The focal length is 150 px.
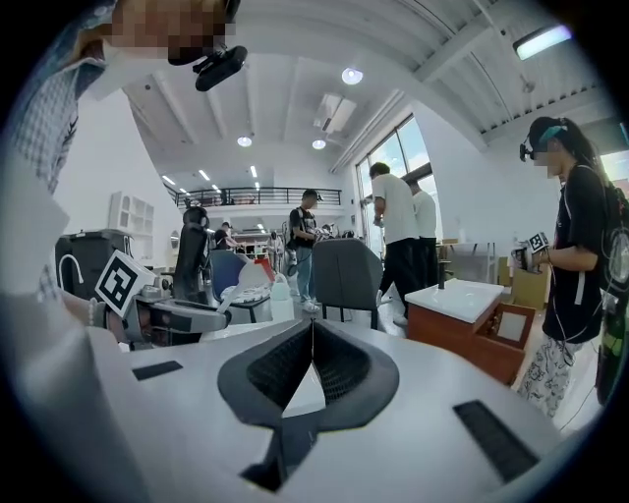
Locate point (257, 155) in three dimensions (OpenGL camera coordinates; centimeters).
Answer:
(-248.7, 407.0, -569.9)

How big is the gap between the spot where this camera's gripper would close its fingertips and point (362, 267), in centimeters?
69.7

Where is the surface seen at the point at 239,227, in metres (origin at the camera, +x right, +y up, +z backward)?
(-3.428, 0.941, -6.322)

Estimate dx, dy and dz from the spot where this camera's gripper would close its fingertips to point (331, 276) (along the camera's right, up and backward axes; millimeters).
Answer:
(107, -113, -743)

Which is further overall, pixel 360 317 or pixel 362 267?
pixel 360 317

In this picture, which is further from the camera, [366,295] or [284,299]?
[366,295]

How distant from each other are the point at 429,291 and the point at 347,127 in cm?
636.3

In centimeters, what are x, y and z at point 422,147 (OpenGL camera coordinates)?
(277.0, 258.4, -289.4)

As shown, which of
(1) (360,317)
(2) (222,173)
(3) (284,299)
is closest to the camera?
(3) (284,299)

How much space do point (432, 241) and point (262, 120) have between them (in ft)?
22.268

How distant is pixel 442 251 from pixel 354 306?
2.741 meters

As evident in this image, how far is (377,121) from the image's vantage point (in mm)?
3578

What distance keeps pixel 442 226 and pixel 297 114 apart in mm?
5832

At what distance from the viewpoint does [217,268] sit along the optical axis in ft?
3.636

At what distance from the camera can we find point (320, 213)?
661.6 centimetres

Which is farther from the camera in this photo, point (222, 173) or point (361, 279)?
point (222, 173)

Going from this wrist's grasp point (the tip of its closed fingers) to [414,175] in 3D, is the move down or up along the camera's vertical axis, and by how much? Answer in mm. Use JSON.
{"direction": "up", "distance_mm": 1977}

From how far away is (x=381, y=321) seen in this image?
1.439 metres

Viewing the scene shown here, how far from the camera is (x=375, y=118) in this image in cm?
347.7

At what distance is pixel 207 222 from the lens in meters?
1.047

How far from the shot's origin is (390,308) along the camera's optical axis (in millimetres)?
1740

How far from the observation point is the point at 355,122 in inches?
175.44

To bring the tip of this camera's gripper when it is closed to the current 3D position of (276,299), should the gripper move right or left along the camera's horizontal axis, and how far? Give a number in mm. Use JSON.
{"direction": "left", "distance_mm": 126}

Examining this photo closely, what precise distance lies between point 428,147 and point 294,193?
17.134 feet

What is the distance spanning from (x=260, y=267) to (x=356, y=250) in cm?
64.3

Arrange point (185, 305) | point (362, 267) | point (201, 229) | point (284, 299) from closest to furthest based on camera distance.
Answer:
1. point (185, 305)
2. point (284, 299)
3. point (362, 267)
4. point (201, 229)

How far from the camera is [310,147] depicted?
620.4 cm
